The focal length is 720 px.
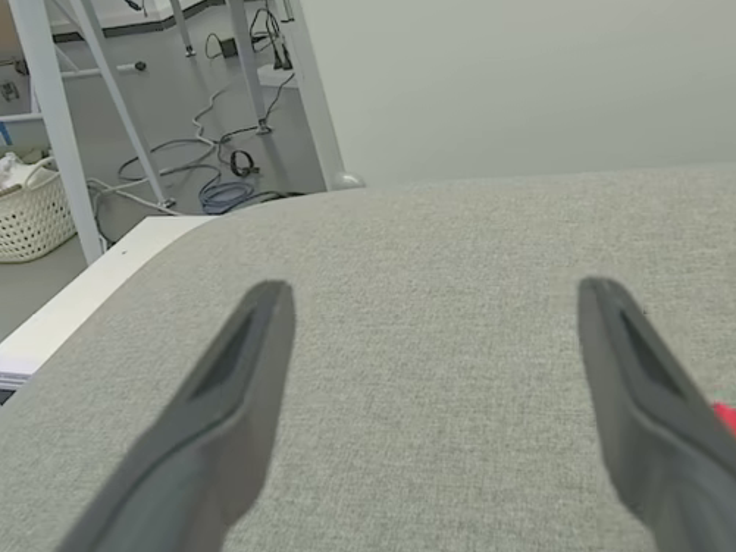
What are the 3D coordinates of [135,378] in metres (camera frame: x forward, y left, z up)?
(0.386, 0.121, -0.053)

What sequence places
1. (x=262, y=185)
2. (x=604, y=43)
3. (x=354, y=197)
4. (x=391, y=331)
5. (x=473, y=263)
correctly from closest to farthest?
(x=391, y=331) < (x=473, y=263) < (x=354, y=197) < (x=604, y=43) < (x=262, y=185)

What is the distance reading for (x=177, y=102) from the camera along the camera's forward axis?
2234 millimetres

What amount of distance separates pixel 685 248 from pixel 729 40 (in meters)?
0.35

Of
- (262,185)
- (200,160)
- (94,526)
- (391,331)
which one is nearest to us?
(94,526)

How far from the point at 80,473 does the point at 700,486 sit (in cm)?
31.5

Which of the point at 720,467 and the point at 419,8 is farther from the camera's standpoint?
the point at 419,8

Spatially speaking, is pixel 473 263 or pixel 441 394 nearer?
pixel 441 394

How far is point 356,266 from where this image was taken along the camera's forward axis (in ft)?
1.39

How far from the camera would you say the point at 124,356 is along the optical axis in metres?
0.41

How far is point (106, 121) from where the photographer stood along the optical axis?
2.17 m

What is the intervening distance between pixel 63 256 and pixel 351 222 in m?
1.16

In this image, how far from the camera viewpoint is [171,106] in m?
2.19

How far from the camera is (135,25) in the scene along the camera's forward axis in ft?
9.75

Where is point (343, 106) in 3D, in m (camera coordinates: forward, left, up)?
(0.792, 0.026, 0.189)

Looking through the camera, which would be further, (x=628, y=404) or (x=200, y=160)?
(x=200, y=160)

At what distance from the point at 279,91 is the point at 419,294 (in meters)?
1.83

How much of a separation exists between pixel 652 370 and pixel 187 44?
2824 millimetres

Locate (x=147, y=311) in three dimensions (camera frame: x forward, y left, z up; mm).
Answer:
(451, 134, -21)

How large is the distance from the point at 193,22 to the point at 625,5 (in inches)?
106.43

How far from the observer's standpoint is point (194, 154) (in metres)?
1.79

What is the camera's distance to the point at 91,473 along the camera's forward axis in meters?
0.33

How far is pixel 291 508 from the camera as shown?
0.28 m
